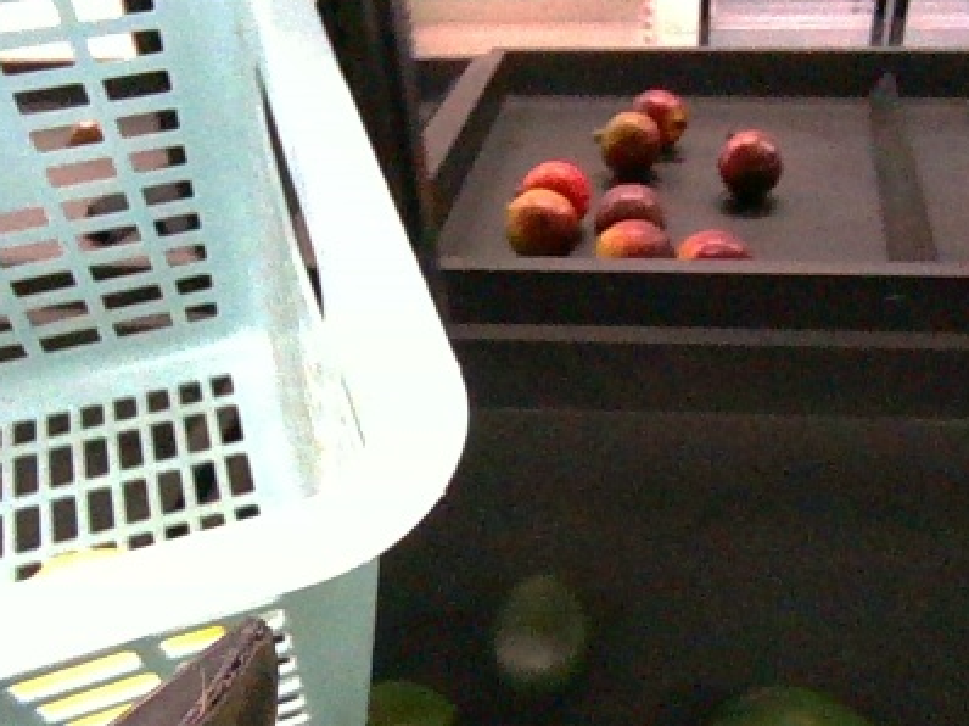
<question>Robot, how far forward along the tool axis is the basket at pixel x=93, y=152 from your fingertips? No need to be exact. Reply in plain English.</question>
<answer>The basket is 28 centimeters ahead.</answer>
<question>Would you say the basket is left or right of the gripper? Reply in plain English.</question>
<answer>I'm going with left.</answer>
